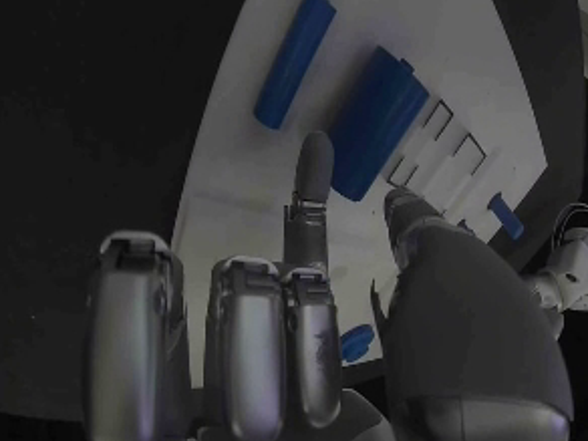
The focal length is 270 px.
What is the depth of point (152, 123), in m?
0.105
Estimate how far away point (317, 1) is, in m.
0.092
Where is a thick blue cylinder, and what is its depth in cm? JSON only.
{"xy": [387, 97], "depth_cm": 11.9}
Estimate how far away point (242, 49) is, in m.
0.102
